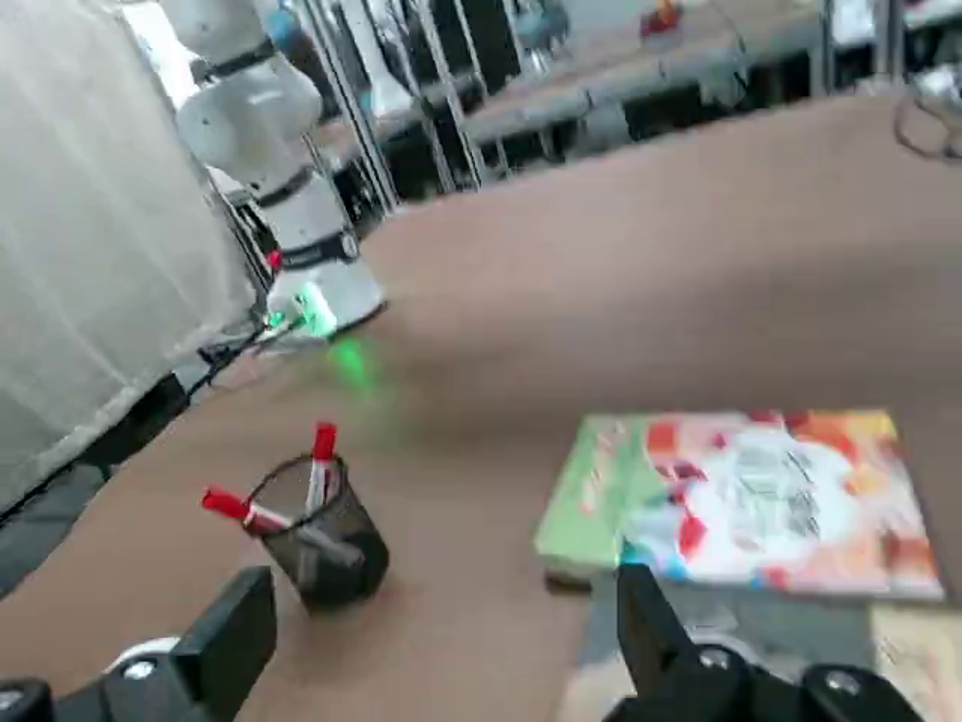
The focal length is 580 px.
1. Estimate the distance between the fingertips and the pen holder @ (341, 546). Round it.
13 in
